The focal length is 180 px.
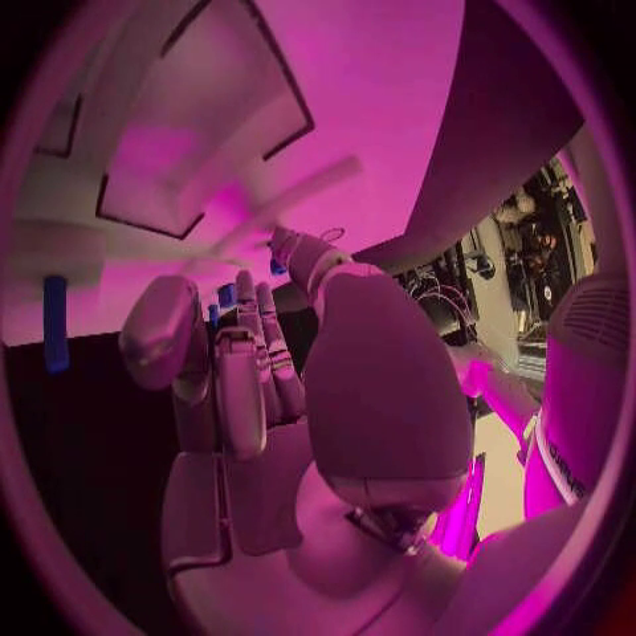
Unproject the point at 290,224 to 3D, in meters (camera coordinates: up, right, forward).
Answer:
(0.051, -0.016, 0.118)

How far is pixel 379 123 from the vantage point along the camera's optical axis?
0.061 m

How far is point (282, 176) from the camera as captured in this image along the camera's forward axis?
0.259ft

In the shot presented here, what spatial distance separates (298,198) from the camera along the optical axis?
0.319 feet

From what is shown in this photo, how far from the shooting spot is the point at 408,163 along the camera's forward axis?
0.091m

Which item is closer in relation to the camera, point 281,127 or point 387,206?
point 281,127

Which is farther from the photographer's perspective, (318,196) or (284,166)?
(318,196)

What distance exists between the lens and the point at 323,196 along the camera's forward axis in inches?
4.10

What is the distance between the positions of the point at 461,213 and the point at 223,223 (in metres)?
0.299

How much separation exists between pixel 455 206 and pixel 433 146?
0.137 m

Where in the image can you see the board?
(345, 93)

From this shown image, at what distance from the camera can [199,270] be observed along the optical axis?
0.431ft

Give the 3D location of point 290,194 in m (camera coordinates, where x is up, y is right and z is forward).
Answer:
(0.056, -0.013, 0.093)

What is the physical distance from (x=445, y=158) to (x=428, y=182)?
1.01 inches

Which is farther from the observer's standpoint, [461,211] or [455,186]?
[461,211]

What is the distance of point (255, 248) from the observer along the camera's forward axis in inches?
5.18

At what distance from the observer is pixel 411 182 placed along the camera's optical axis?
11.1 centimetres

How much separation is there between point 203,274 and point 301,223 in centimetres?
9.4
